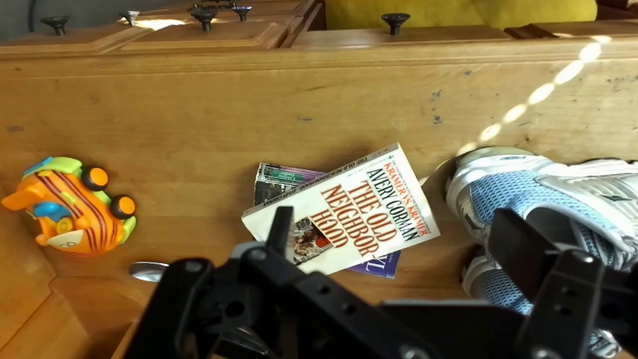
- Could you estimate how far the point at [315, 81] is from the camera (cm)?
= 34.5
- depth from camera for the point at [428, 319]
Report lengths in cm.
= 9.0
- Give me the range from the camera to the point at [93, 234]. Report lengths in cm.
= 39.7
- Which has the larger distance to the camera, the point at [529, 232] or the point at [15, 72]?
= point at [15, 72]
